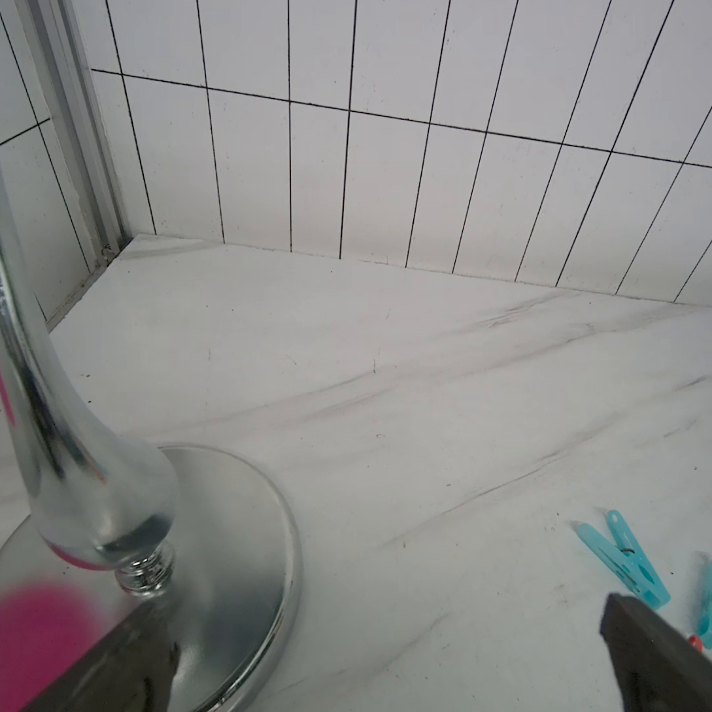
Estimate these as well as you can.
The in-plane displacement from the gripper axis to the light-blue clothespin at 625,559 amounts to 5.9 inches to the right and 5.1 inches down.
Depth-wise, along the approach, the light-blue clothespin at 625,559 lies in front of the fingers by 4.9 inches.
